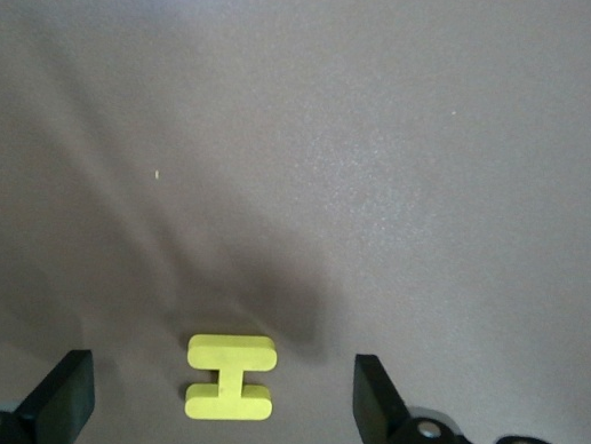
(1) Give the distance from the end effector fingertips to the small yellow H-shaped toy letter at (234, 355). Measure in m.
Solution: From the fingertips, the distance to the small yellow H-shaped toy letter at (234, 355) comes to 0.016 m.
